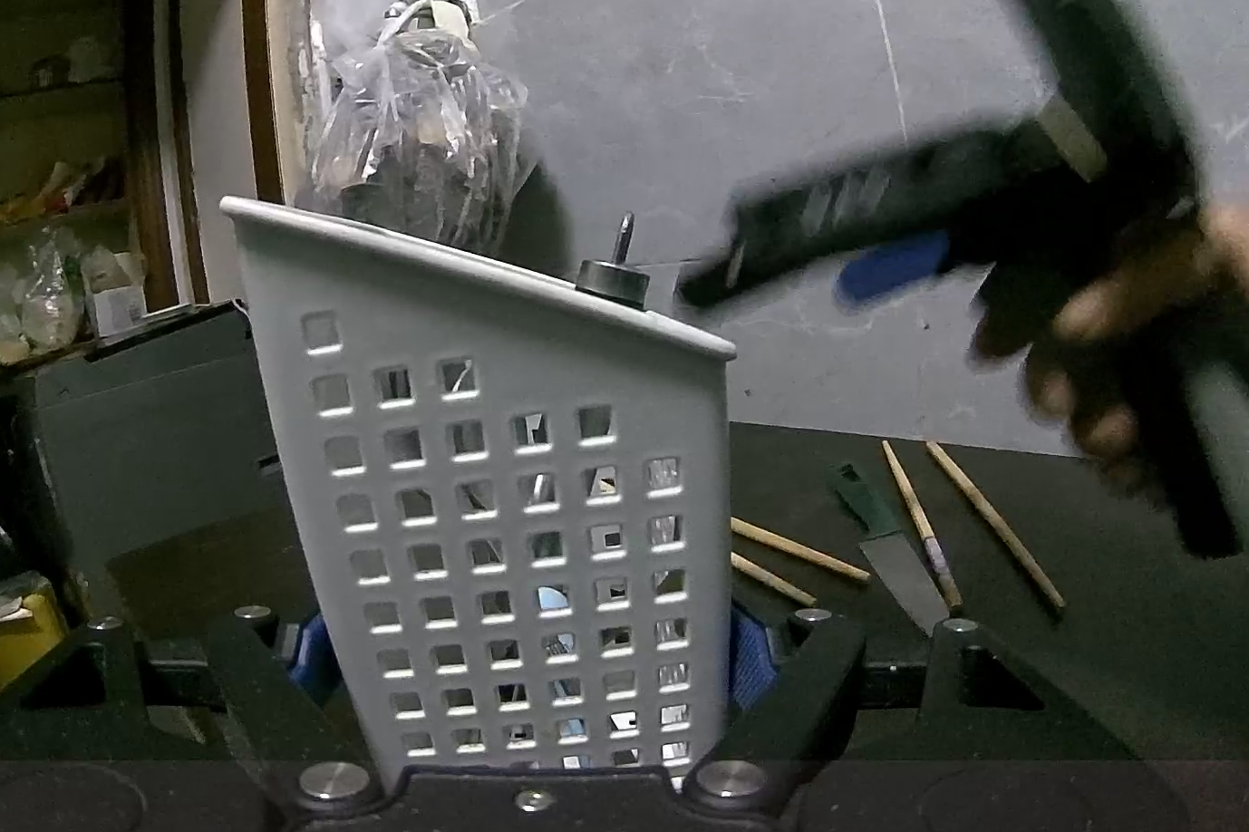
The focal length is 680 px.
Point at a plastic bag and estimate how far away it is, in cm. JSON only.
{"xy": [418, 153], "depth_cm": 51.9}
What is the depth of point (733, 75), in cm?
48.3
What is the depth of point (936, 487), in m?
0.366
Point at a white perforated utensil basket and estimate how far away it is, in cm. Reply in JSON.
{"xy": [504, 452], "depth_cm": 9.4}
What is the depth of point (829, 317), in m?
0.488
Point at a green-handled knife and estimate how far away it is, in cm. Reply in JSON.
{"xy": [886, 546], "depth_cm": 30.4}
